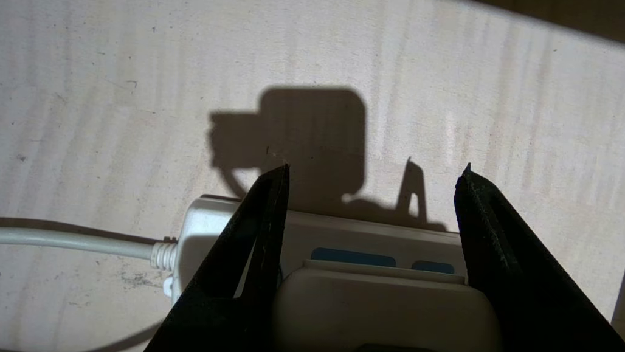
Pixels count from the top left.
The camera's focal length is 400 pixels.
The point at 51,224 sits 179 millimeters from the camera.
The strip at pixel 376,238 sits 171 millimeters from the camera.
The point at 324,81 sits 175 millimeters from the camera.
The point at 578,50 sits 177 millimeters from the camera.
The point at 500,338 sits 75 millimeters from the camera.
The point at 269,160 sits 179 millimeters from the camera.
